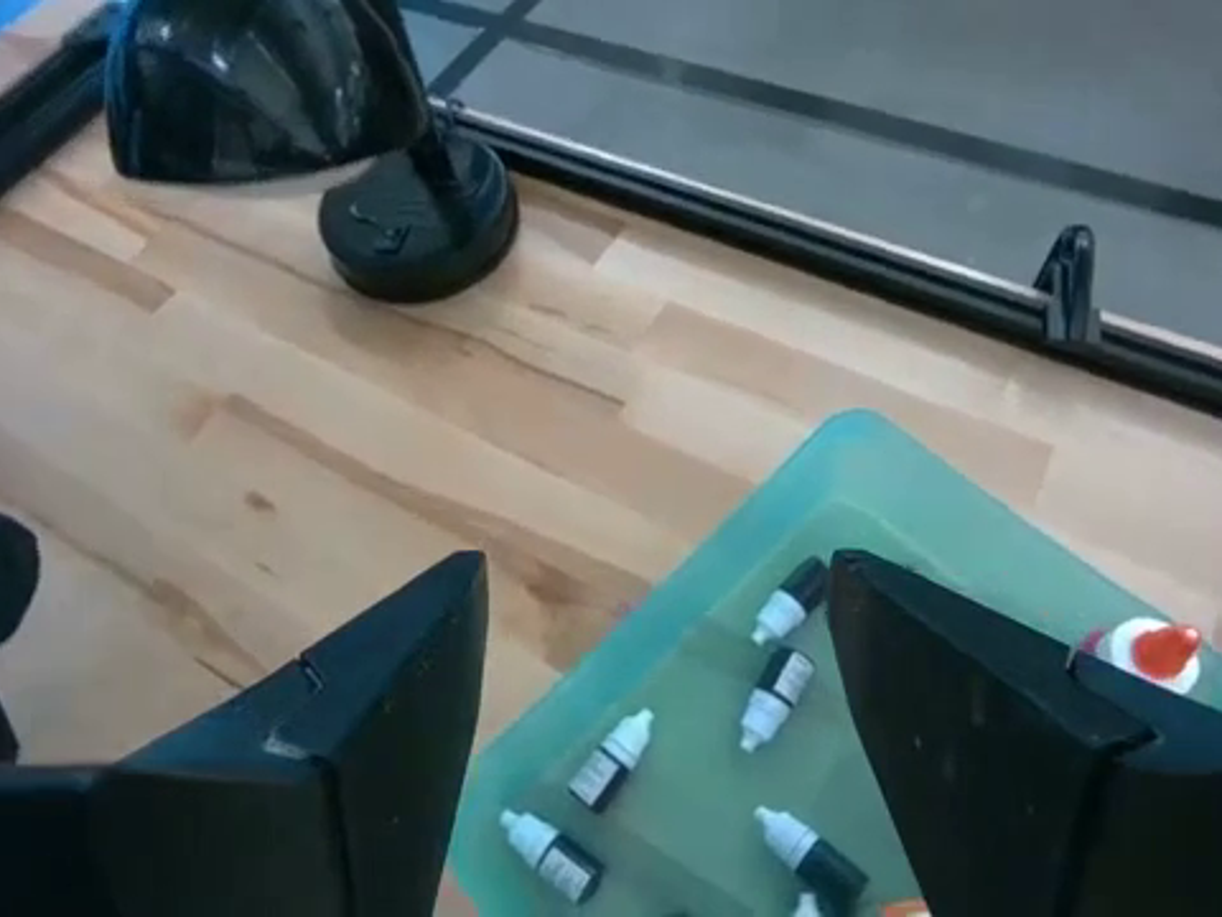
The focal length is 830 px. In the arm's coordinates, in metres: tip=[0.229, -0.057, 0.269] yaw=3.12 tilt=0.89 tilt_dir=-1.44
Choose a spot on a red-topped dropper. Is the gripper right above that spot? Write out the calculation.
Red-topped dropper: pixel (1157, 655)
Where the gripper would land: (744, 824)
Error right in the image ≈ 0.140 m
Error up in the image ≈ 0.039 m
Image right, in the arm's axes = (cos(yaw), sin(yaw)) = (cos(3.12), sin(3.12)) = (-1.000, 0.022)
Image up, in the arm's axes = (-sin(yaw), cos(yaw)) = (-0.022, -1.000)
Move = error right × image right + error up × image up = 0.140 × (-1.000, 0.022) + 0.039 × (-0.022, -1.000) = (-0.141, -0.036) m
Target = tip + move = (0.229, -0.057) + (-0.141, -0.036) = (0.088, -0.093) m
Distance to move = √((-0.141)² + (-0.036)²) = 0.146 m
Lined up (within 0.02 m)? 0.146 ≥ 0.02, so no
